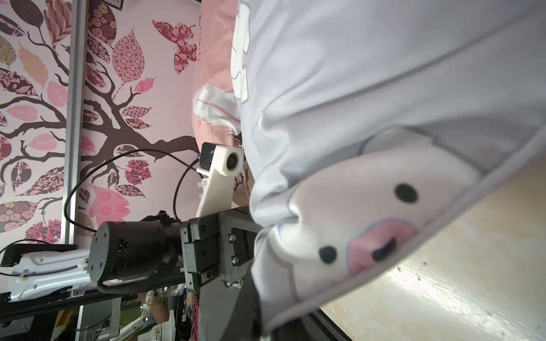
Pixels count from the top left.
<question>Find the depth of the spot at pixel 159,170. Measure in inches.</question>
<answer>28 in.</answer>
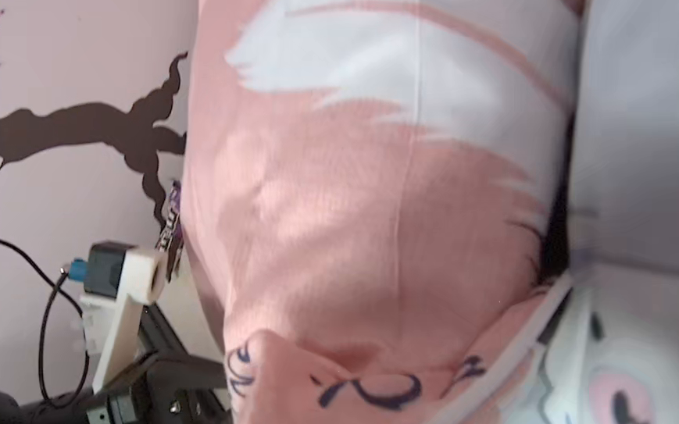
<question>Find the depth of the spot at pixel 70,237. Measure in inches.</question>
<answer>27 in.</answer>
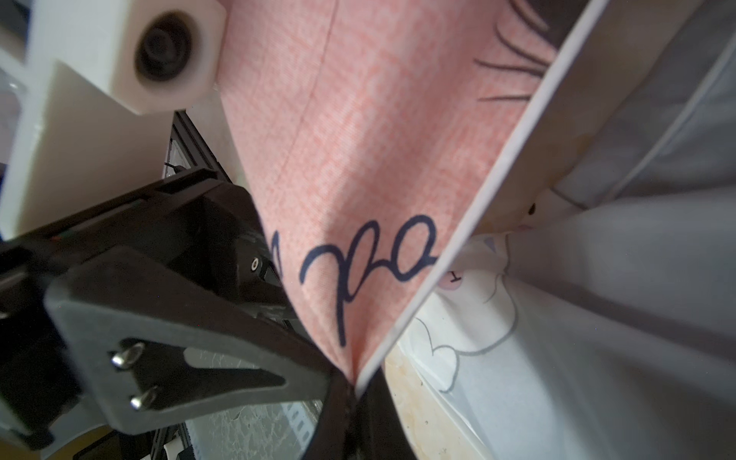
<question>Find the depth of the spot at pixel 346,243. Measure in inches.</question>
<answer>3 in.</answer>
